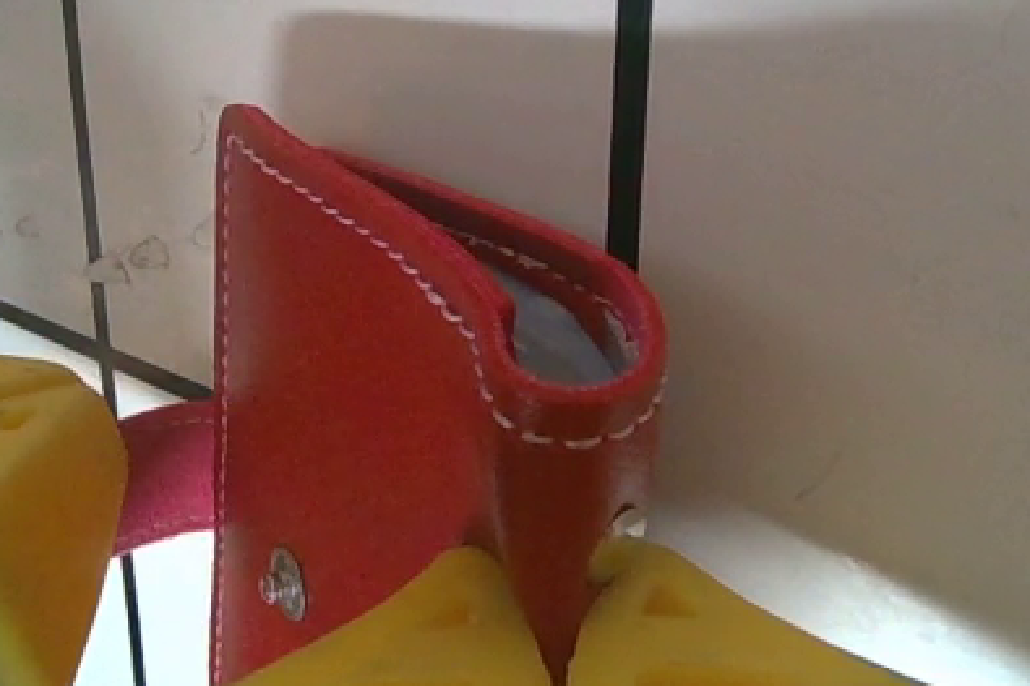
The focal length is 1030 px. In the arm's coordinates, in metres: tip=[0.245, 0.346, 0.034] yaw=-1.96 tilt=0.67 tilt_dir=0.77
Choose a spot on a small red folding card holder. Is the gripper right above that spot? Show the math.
Small red folding card holder: at (439, 366)
Where the gripper would land: (682, 520)
Error right in the picture ≈ -0.009 m
Error up in the picture ≈ 0.024 m
Picture right, in the arm's axes = (cos(yaw), sin(yaw)) = (cos(-1.96), sin(-1.96)) = (-0.379, -0.925)
Picture up, in the arm's axes = (-sin(yaw), cos(yaw)) = (0.925, -0.379)
Move = error right × picture right + error up × picture up = -0.009 × (-0.379, -0.925) + 0.024 × (0.925, -0.379) = (0.026, -0.001) m
Target = tip + move = (0.245, 0.346) + (0.026, -0.001) = (0.271, 0.345) m
Length of the move = √(0.026² + (-0.001)²) = 0.026 m
Lined up (within 0.02 m)? 0.026 ≥ 0.02, so no
